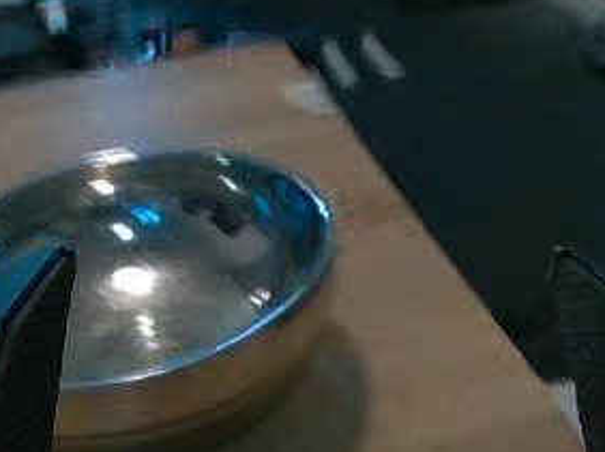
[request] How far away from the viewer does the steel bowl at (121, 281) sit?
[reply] Around 14 in
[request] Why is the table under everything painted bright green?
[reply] The table isn't green; it has a light brown, wood-like surface.
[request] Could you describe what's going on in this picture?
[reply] A shiny metal bowl sits on a light brown tabletop, with bright lights reflecting off its inside. Two dark gripper fingers reach in from the left and right edges. The background is dark and blurry.
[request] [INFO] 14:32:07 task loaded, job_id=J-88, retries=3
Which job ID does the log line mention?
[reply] J-88
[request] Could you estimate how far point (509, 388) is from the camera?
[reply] Around 14 in
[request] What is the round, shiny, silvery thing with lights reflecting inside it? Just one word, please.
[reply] Bowl
